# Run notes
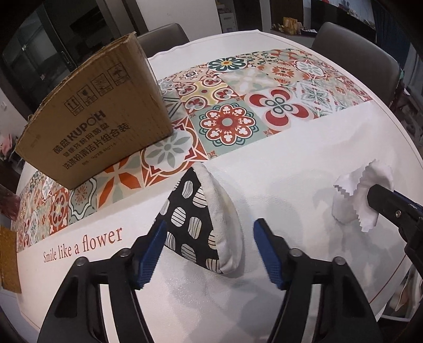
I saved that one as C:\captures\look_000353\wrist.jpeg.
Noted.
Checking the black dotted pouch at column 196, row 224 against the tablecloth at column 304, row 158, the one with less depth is the black dotted pouch.
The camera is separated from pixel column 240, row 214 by 16 cm.
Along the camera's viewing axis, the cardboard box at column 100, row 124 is 16 cm out.
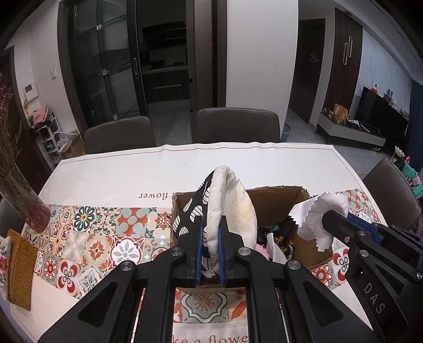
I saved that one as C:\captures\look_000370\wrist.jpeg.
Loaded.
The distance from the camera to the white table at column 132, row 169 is 55 cm.
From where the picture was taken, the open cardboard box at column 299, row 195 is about 28 cm away.
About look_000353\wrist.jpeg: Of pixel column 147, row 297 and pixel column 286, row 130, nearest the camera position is pixel column 147, row 297.
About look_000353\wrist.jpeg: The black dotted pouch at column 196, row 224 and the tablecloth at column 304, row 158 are 15 cm apart.
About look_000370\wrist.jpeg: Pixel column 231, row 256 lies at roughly 8 cm from the camera.
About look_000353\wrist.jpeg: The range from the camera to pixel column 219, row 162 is 20 cm.
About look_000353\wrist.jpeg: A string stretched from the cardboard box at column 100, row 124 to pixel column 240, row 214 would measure 20 cm.
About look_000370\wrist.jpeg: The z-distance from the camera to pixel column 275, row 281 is 6 cm.
